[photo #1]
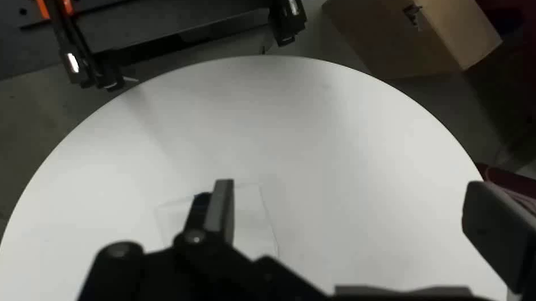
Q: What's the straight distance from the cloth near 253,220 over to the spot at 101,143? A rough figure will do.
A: 282 millimetres
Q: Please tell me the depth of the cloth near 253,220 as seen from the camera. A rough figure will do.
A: 713 millimetres
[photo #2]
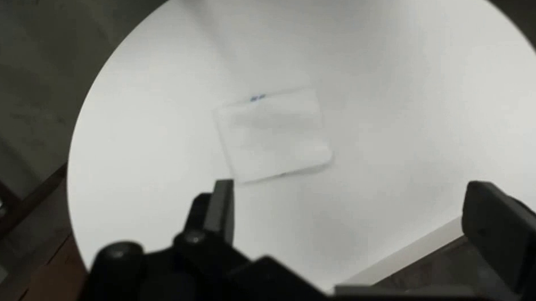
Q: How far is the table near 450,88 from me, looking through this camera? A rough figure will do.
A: 707 millimetres
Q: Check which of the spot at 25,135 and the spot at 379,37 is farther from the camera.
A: the spot at 25,135
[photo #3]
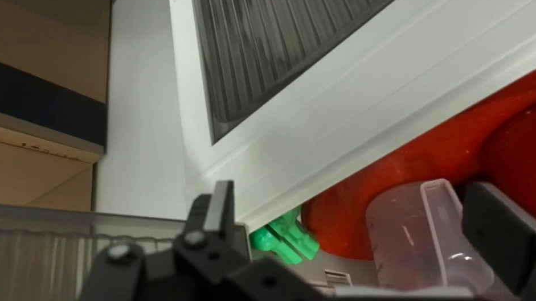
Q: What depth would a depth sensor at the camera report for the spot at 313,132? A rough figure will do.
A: 219 millimetres
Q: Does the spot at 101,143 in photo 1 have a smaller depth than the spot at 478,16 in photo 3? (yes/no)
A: no
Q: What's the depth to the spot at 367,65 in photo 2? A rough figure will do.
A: 698 millimetres
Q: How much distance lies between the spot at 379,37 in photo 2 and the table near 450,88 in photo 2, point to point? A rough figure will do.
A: 151 millimetres
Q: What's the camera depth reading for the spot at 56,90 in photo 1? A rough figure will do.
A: 1547 millimetres
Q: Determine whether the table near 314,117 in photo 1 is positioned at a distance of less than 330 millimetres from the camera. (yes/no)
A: no
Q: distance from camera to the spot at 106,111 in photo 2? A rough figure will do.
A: 723 millimetres
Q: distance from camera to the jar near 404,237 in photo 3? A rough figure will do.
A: 280 millimetres
